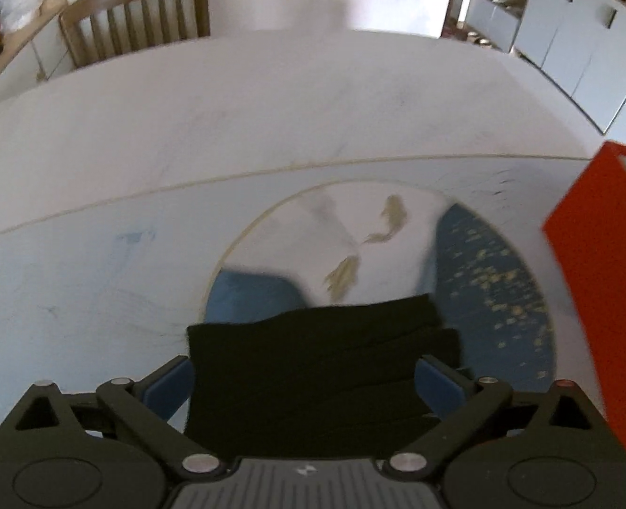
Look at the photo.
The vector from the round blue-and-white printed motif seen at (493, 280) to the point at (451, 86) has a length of 26.7 centimeters.
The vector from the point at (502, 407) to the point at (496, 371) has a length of 13.9 centimeters.
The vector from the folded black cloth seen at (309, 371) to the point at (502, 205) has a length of 21.3 centimeters.
